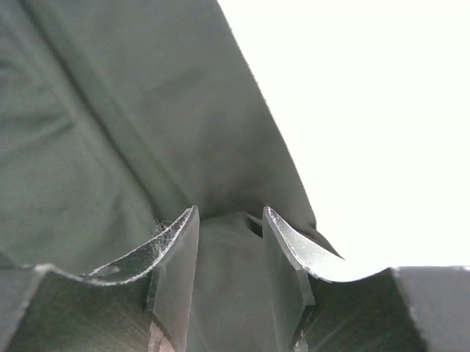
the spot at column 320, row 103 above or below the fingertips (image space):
Above
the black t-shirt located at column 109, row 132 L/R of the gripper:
Left
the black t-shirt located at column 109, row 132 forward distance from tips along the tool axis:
7.1 centimetres
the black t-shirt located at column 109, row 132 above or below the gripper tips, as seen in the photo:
Above
